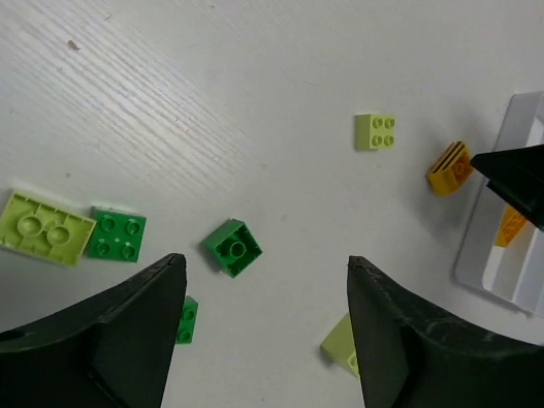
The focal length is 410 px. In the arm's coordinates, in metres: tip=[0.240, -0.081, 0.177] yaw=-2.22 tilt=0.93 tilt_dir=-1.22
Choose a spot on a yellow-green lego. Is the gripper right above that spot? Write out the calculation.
Yellow-green lego: at (375, 129)
Going straight down, the gripper lands at: (140, 218)
Gap right in the picture ≈ 0.213 m
Gap up in the picture ≈ 0.066 m
Picture right, in the arm's axes = (cos(yaw), sin(yaw)) = (cos(-2.22), sin(-2.22)) = (-0.605, -0.797)
Picture up, in the arm's axes = (-sin(yaw), cos(yaw)) = (0.797, -0.605)
Move = gap right × picture right + gap up × picture up = 0.213 × (-0.605, -0.797) + 0.066 × (0.797, -0.605) = (-0.076, -0.210) m
Target = tip + move = (0.240, -0.081) + (-0.076, -0.210) = (0.164, -0.291) m
Distance to move = √((-0.076)² + (-0.210)²) = 0.223 m
Lined up (within 0.02 m)? 0.223 ≥ 0.02, so no
